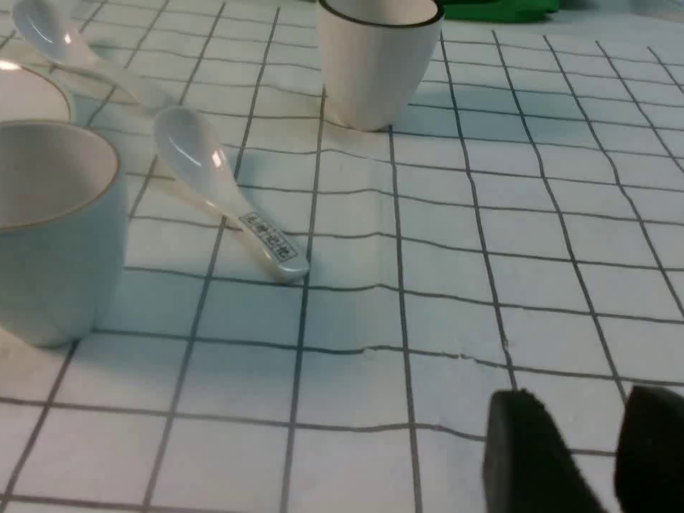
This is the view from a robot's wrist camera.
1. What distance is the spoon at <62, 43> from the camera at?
The spoon at <62, 43> sits about 48.2 centimetres away.
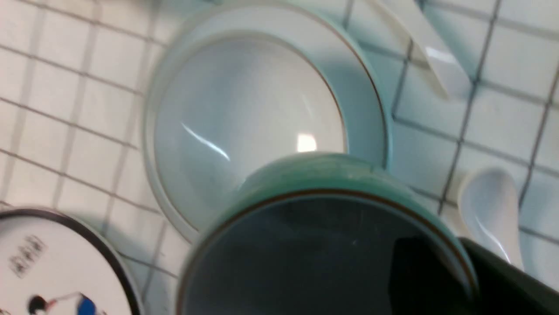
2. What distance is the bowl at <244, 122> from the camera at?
The bowl at <244, 122> sits about 28.2 centimetres away.
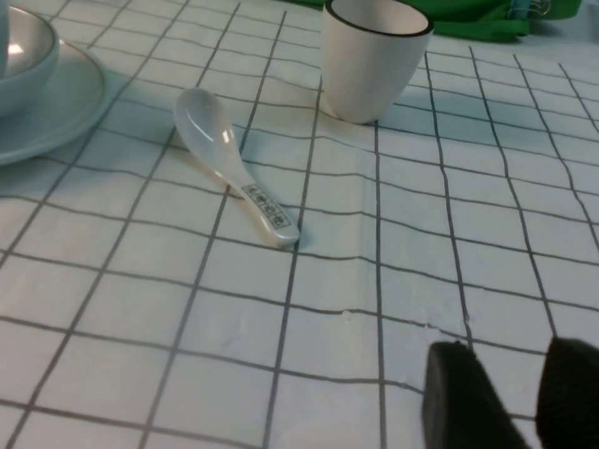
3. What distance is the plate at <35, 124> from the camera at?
The plate at <35, 124> sits about 35.5 centimetres away.
